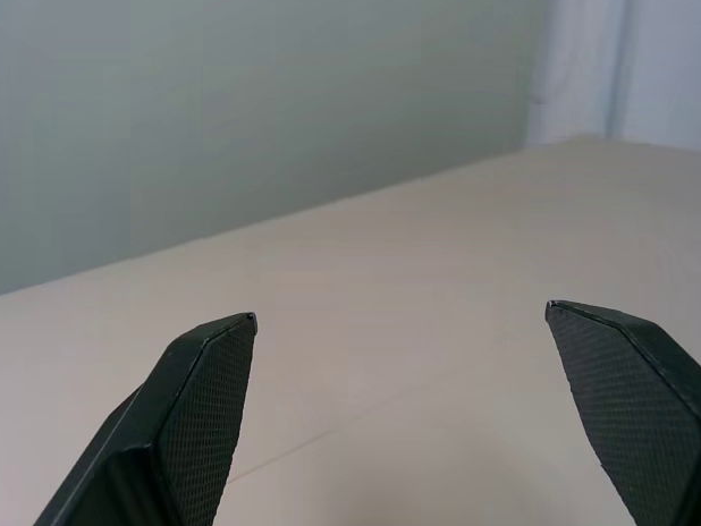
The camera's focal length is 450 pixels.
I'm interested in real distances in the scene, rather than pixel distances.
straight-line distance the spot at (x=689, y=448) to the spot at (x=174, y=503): 72 mm.
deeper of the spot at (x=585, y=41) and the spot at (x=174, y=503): The spot at (x=585, y=41).
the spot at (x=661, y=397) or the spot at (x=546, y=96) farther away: The spot at (x=546, y=96).
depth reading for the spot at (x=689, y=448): 60 mm.
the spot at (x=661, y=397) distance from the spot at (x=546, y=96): 1085 mm.
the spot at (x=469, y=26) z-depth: 835 mm.
